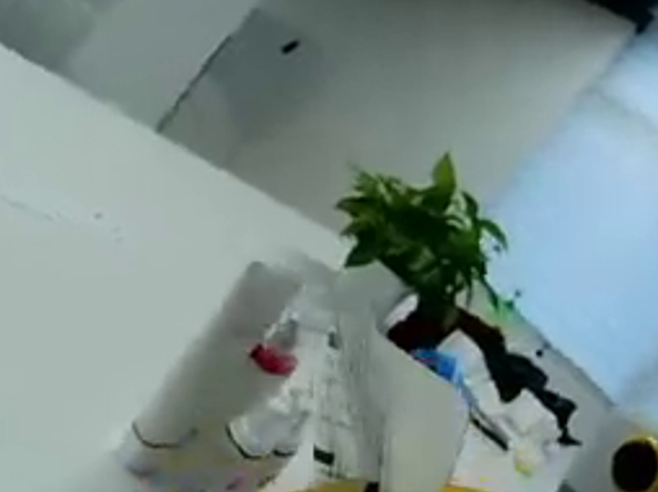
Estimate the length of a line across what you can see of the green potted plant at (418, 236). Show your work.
True size: about 33.5 cm
Opposite edges: (385, 175), (460, 314)
Size in pixels = sqrt((460 - 385)^2 + (314 - 175)^2) = 158 px
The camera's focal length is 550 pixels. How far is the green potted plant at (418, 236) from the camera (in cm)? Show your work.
Distance from the camera = focal length * true size / size in pixels = 550 * 33.5 / 158 = 116.6 cm
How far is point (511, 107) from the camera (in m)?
2.575
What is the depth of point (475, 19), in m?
2.783
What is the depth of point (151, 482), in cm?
35.1
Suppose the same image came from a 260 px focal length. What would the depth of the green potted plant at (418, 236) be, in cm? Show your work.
Distance from the camera = focal length * true size / size in pixels = 260 * 33.5 / 158 = 55.1 cm
